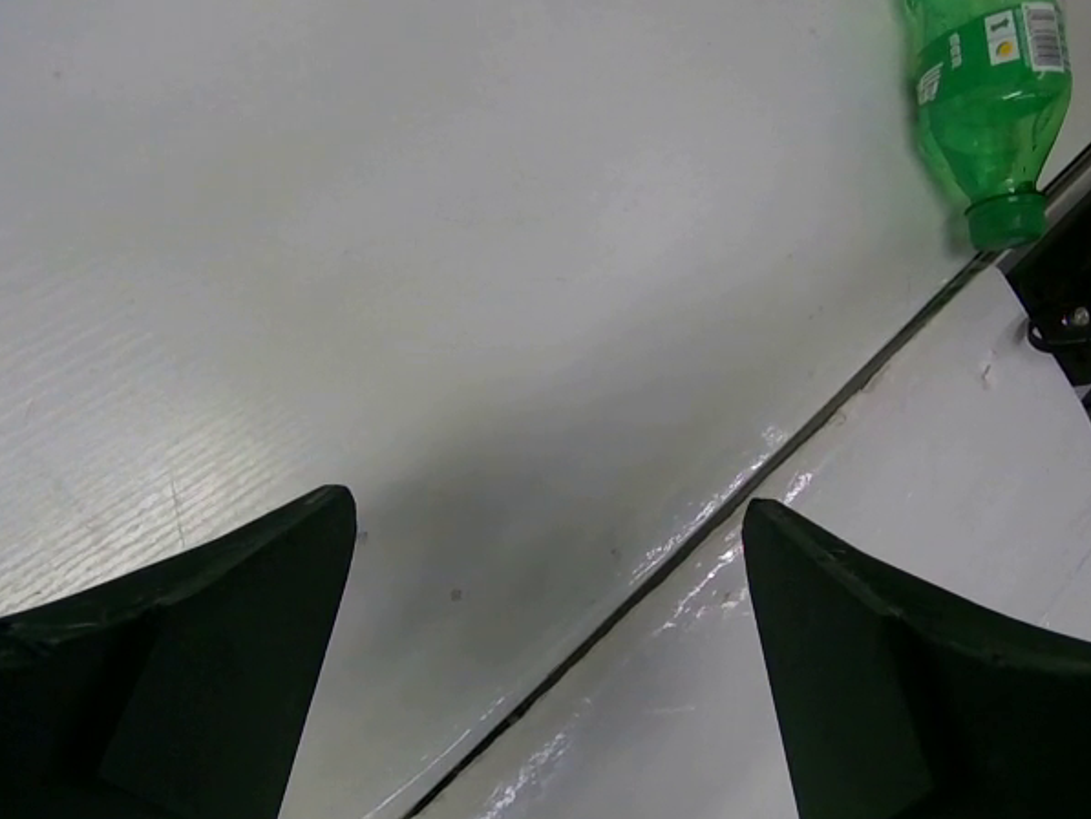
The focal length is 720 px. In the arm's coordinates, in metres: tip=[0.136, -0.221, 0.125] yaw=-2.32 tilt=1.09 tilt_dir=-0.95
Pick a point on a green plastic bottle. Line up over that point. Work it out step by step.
Green plastic bottle: pixel (995, 83)
Spot straight below the gripper: (444, 525)
Gap right in the picture ≈ 0.221 m
Gap up in the picture ≈ 0.192 m
Picture right, in the arm's axes = (cos(yaw), sin(yaw)) = (cos(-2.32), sin(-2.32)) = (-0.681, -0.732)
Picture up, in the arm's axes = (-sin(yaw), cos(yaw)) = (0.732, -0.681)
Move = gap right · picture right + gap up · picture up = 0.221 · (-0.681, -0.732) + 0.192 · (0.732, -0.681) = (-0.010, -0.293) m
New position = tip + move = (0.136, -0.221) + (-0.010, -0.293) = (0.126, -0.514) m
Length of the move = √((-0.010)² + (-0.293)²) = 0.293 m
Lined up already (within 0.02 m)? 0.293 ≥ 0.02, so no
